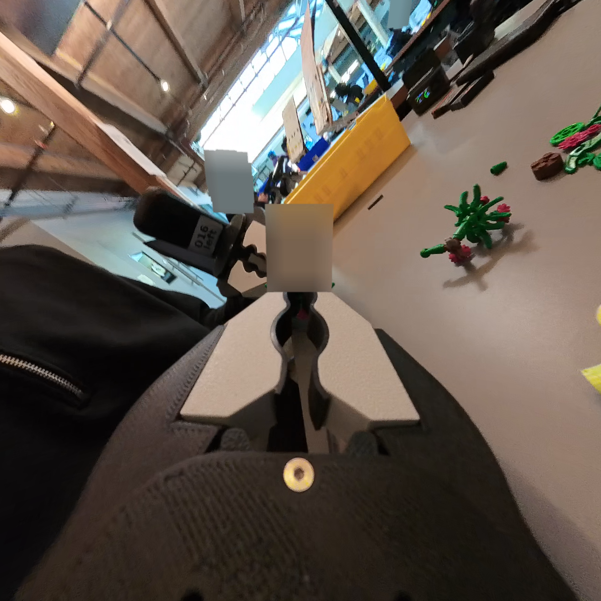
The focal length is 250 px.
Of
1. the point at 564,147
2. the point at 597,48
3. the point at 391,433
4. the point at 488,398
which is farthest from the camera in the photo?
the point at 597,48

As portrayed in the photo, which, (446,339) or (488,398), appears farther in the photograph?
(446,339)

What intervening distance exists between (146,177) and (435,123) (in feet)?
6.187

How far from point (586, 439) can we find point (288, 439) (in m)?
0.185

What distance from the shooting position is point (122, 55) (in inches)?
135.96

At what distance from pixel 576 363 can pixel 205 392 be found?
14.8 centimetres

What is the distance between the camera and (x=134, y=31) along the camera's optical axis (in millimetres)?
3343

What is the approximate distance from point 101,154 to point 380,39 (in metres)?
5.289

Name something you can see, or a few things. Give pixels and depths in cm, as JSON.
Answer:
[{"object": "sprig", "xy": [476, 220], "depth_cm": 17.9}, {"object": "yellow bin", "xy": [351, 156], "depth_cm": 49.9}]

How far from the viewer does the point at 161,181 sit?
1.757 m

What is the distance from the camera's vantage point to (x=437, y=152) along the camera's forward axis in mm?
373

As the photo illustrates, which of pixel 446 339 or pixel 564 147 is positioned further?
pixel 564 147

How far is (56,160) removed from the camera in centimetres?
359.6

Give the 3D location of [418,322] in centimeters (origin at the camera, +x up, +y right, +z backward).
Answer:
(-1.6, 8.8, -18.8)

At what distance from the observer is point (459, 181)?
275mm

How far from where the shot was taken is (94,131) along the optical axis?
161.1 cm

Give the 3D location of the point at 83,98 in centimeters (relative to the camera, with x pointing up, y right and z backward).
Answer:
(271.9, -292.1, -339.3)

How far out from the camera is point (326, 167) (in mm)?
503
